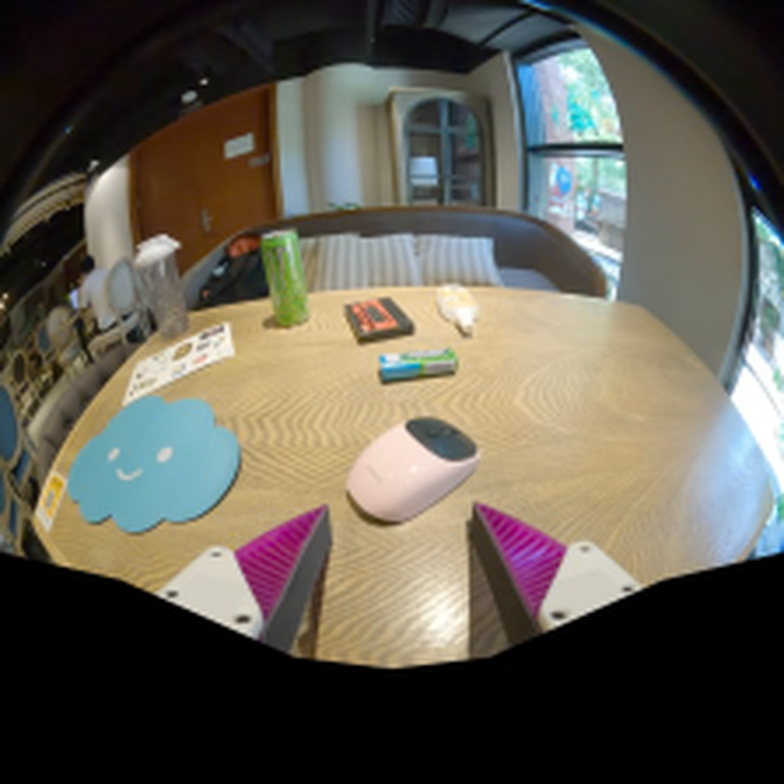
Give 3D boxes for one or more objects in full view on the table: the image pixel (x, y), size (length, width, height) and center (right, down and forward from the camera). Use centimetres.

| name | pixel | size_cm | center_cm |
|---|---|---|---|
| pink computer mouse | [421, 460] | [9.5, 5.9, 3.0] | [1.5, 5.8, 22.0] |

